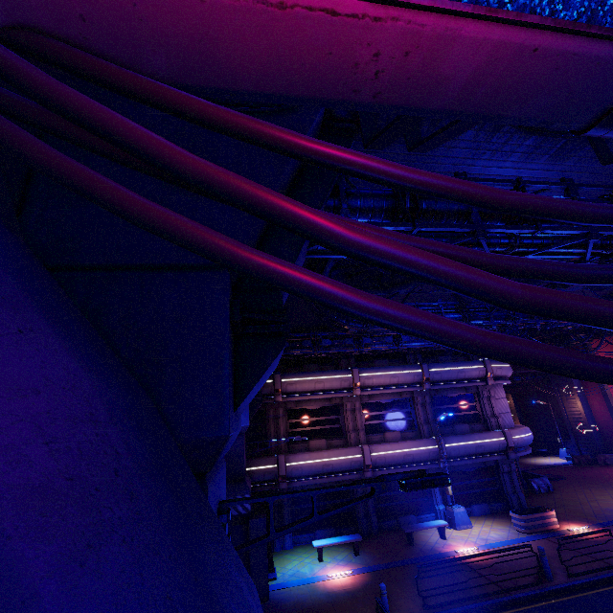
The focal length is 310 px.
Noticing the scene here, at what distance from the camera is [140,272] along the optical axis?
131 inches

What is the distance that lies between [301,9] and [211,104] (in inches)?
23.7

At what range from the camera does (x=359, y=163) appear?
1.42m

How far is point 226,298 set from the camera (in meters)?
3.36

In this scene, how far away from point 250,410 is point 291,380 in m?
4.08

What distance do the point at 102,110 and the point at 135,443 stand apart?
4.73 feet

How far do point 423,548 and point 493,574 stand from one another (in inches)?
182

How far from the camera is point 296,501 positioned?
17984mm

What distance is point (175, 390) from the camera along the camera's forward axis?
296 centimetres

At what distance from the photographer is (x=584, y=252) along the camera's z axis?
709 centimetres

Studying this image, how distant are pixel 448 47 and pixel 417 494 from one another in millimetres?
22749

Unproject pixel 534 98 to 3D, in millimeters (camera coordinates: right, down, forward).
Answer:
(1424, -1299, 1911)

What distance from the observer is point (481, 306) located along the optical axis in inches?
610

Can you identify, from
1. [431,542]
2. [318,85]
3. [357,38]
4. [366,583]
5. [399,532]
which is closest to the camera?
[357,38]

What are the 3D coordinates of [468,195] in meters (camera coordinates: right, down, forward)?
(0.78, -0.53, 1.48)

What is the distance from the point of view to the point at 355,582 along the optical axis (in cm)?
1277

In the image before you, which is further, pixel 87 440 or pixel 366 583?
pixel 366 583

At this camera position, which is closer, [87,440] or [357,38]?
[87,440]

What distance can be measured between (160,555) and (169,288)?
8.38ft

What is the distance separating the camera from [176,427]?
285 cm

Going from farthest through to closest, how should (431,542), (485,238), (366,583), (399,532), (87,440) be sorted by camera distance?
(399,532) → (431,542) → (366,583) → (485,238) → (87,440)

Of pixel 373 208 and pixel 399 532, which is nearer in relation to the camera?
pixel 373 208

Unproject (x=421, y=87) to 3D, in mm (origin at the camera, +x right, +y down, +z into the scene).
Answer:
(672, -1275, 1785)
